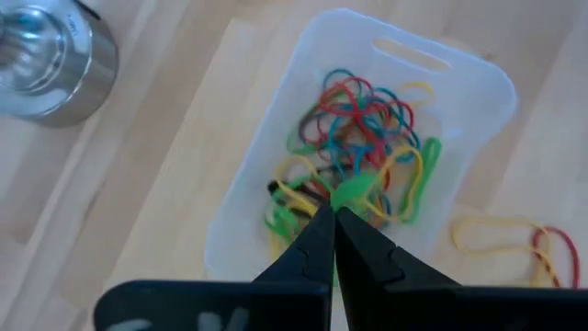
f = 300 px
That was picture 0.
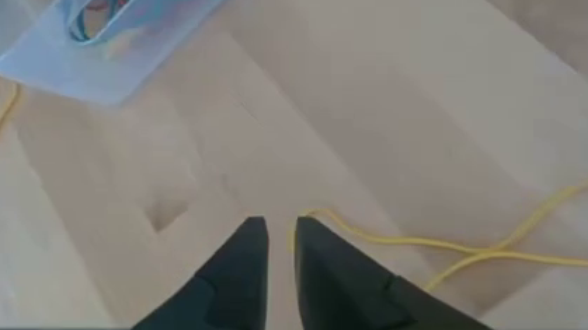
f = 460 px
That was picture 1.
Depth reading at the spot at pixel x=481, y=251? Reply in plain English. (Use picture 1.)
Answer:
The scene depth at the spot at pixel x=481, y=251 is 186 millimeters.
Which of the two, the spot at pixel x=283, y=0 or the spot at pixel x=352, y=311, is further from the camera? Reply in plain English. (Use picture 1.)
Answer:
Comparing the spot at pixel x=352, y=311 and the spot at pixel x=283, y=0, the more distant object is the spot at pixel x=283, y=0.
